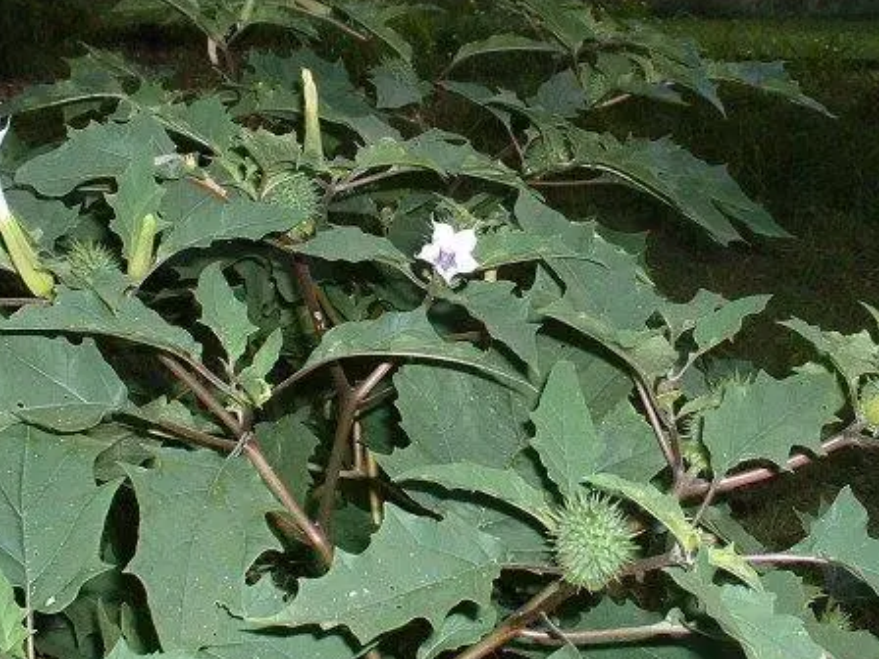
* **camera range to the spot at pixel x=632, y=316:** 908 millimeters
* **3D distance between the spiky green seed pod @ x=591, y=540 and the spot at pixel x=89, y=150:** 354 millimeters
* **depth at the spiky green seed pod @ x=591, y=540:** 775 millimeters
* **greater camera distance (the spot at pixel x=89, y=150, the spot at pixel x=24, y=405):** The spot at pixel x=89, y=150
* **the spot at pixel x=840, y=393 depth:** 878 millimeters
